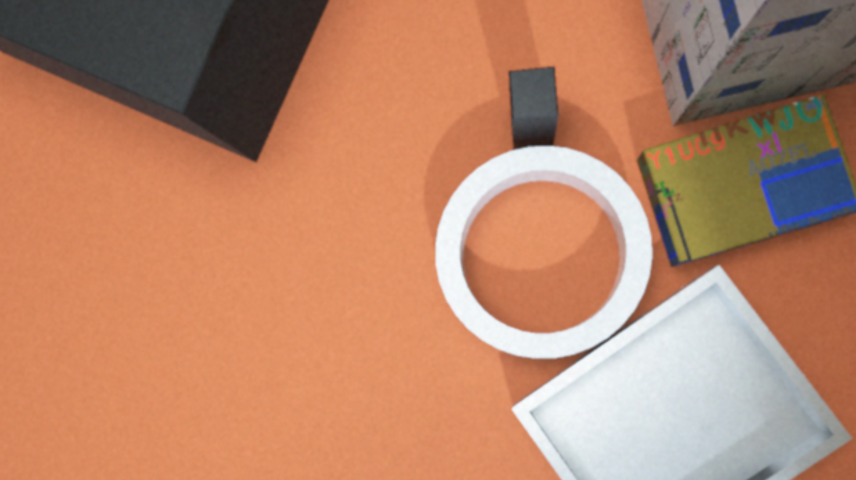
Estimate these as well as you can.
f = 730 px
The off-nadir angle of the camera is 10°.
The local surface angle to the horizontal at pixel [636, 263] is 0°.
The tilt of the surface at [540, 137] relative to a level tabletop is 90°.
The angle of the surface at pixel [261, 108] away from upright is 0°.
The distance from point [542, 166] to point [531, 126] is 2 centimetres.
